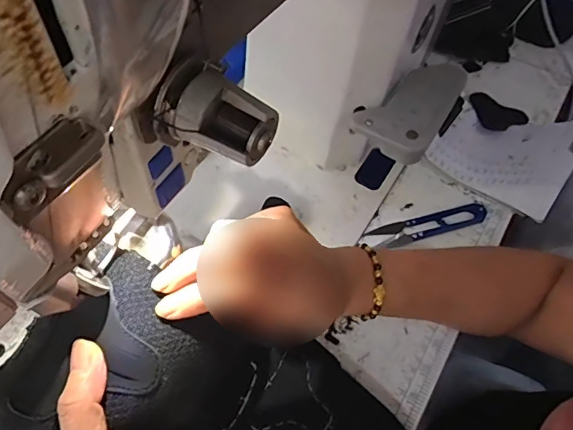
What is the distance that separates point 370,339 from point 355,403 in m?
0.06

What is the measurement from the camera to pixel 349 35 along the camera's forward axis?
1.233ft

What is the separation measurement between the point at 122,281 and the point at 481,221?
34.5cm

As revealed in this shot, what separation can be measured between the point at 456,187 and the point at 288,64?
211 millimetres

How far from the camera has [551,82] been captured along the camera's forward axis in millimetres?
549

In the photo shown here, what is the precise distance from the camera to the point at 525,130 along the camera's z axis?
19.76 inches

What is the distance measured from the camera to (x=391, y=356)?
408 mm

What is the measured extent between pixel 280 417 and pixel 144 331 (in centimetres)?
17.5

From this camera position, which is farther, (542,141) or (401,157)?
(542,141)

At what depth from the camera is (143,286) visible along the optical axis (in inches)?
9.74

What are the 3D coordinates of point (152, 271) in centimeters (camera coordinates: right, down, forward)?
(-7.0, 2.9, 25.1)

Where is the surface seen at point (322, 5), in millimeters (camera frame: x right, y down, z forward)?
(27, -156, 359)

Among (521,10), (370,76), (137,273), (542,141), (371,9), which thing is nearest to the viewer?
(137,273)

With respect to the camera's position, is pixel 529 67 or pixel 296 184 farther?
pixel 529 67

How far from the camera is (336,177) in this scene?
1.624 ft

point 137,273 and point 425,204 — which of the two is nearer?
point 137,273

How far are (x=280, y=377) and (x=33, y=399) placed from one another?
0.20m

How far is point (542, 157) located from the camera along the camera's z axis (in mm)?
460

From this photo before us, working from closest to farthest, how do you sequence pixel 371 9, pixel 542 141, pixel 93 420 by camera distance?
pixel 93 420 → pixel 371 9 → pixel 542 141

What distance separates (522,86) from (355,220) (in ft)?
0.85

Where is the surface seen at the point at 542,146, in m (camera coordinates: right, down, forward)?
(0.248, -0.067, 0.469)

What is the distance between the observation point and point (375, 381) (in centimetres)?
39.8

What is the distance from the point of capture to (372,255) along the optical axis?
1.093ft
